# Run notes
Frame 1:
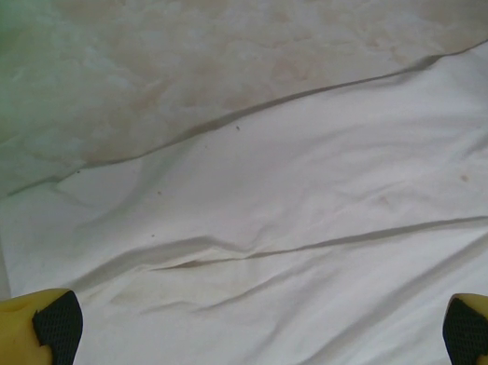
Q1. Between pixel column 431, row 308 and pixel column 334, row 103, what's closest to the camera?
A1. pixel column 431, row 308

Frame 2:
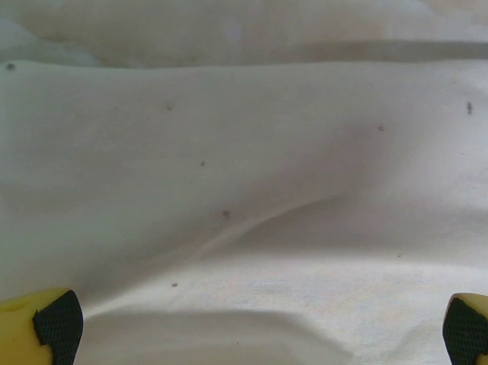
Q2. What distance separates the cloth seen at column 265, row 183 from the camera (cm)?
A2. 12.5

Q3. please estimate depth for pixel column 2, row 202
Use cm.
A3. 11.8

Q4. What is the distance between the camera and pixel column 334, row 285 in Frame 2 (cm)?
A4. 13.2

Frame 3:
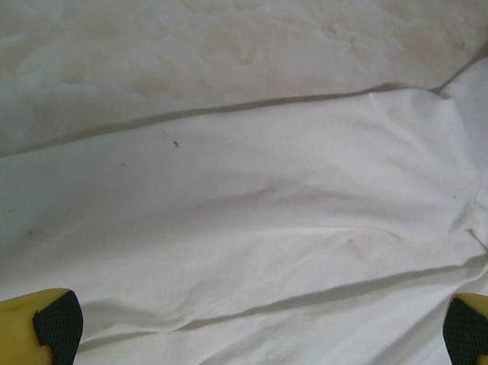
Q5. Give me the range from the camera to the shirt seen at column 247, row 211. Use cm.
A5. 22.7

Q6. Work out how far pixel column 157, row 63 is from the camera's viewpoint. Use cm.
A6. 23.1

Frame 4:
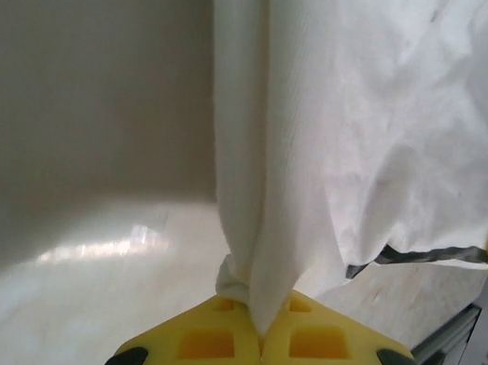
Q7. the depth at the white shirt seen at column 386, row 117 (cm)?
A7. 17.5

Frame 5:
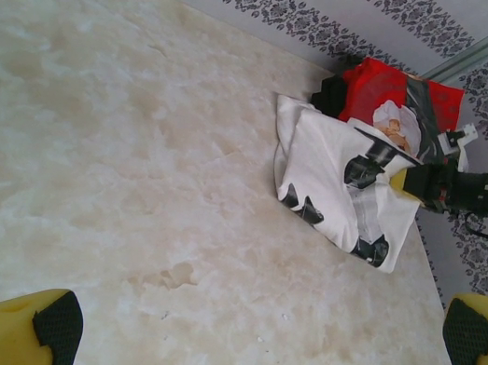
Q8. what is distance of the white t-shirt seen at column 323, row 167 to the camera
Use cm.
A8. 57.9

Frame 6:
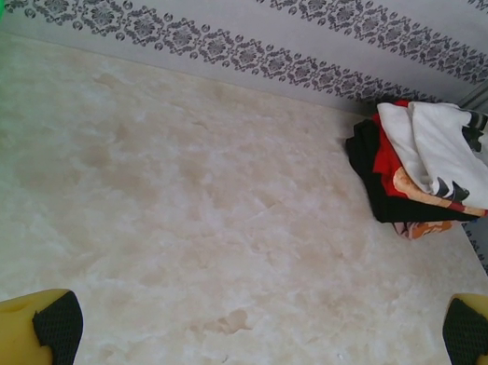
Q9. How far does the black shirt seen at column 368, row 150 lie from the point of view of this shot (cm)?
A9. 70.0

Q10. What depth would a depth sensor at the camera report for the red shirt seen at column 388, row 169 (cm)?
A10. 65.4

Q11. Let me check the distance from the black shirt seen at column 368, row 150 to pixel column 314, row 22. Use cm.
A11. 25.7

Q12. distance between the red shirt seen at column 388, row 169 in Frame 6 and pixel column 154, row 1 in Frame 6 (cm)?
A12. 47.5

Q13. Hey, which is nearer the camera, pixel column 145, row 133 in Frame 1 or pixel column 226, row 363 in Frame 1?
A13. pixel column 226, row 363 in Frame 1

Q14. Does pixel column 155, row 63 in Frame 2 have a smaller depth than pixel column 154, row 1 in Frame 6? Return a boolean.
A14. True

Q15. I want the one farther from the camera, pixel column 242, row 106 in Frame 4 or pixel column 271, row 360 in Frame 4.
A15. pixel column 242, row 106 in Frame 4

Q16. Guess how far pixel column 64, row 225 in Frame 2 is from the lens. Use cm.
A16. 12.1

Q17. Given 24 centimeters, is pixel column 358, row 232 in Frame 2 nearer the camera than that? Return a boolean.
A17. True

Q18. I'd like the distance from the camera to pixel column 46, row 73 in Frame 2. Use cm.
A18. 11.5

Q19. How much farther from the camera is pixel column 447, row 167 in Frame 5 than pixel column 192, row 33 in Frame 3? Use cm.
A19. 26.2

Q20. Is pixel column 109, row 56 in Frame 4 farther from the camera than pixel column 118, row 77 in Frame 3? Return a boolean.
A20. False

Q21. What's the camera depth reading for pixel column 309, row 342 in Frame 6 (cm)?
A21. 48.2

